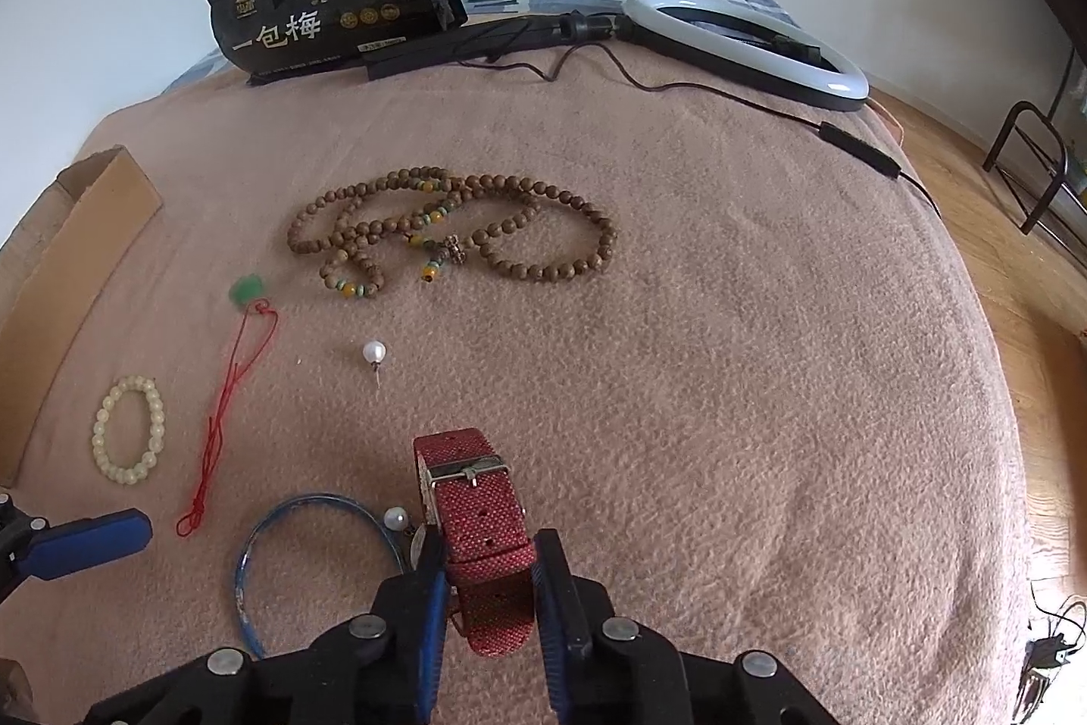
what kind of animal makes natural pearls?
mollusks, like oysters

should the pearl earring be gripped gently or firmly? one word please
gently

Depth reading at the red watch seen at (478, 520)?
10.4cm

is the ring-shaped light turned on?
no, it looks off

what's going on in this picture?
a gripper is holding a red-strapped watch over a pinkish blanket with beads, bracelets and other jewelry spread out on it.

